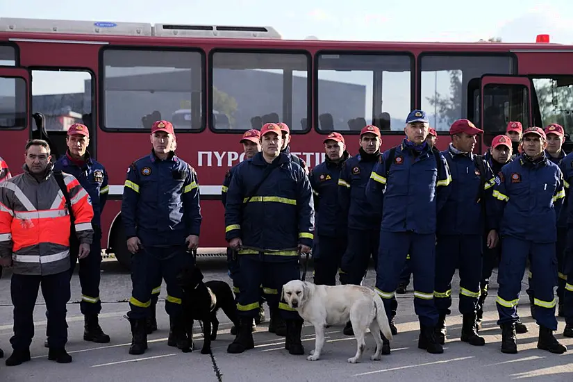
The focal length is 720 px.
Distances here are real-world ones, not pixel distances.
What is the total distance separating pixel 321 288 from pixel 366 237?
1293 millimetres

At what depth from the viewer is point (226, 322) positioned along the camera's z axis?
7.38m

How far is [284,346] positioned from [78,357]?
1.77 meters

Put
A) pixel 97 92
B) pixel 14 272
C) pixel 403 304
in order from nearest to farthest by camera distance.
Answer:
pixel 14 272 → pixel 403 304 → pixel 97 92

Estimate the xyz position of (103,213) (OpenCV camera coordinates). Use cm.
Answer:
(-263, 33, 1034)

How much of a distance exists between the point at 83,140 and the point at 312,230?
227cm

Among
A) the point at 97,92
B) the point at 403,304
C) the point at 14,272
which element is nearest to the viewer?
the point at 14,272

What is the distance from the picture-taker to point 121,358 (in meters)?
6.01

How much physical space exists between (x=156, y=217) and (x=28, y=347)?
4.94 feet

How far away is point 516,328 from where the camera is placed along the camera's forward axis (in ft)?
23.0

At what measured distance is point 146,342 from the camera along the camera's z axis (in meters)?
6.31

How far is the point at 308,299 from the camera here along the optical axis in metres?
5.95

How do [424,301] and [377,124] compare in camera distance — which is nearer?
[424,301]

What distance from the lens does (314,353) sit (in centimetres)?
596

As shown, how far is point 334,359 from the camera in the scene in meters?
5.97

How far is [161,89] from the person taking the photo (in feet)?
34.3

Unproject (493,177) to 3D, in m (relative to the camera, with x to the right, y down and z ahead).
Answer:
(1.88, -0.12, 6.54)

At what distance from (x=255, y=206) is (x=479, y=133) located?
6.82ft

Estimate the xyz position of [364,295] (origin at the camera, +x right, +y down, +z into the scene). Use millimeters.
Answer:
(637, 856, 5875)

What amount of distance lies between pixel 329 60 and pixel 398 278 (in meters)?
5.38

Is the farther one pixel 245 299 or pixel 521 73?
pixel 521 73

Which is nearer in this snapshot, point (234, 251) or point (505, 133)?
point (234, 251)

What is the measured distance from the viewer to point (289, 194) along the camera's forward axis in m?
6.25
